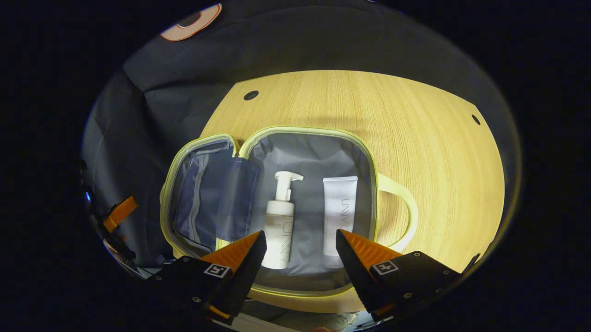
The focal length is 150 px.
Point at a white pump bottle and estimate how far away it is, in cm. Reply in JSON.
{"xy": [278, 228], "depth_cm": 20.1}
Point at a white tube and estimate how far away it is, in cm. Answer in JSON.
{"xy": [339, 187], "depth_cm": 23.5}
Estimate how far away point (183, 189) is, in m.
0.288
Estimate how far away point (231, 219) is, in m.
0.204
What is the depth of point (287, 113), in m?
0.357
